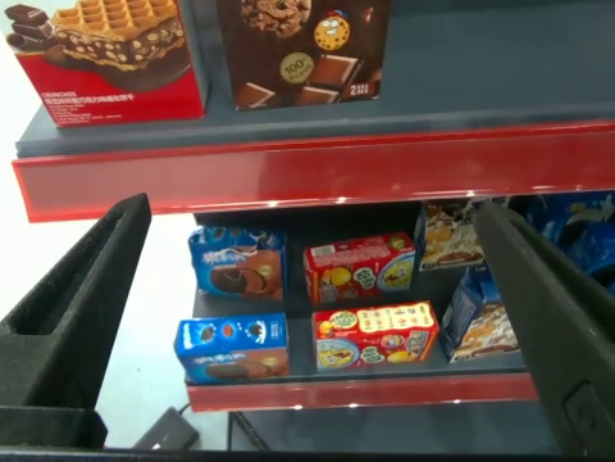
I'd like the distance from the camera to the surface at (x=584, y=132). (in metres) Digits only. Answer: 0.241
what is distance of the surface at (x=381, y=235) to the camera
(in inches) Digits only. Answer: 24.2
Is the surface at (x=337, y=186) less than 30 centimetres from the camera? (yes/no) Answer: yes
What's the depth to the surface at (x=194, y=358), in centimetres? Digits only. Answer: 48.1
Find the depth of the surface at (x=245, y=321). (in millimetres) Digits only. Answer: 492
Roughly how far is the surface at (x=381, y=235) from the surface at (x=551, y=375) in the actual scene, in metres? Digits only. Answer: 0.524
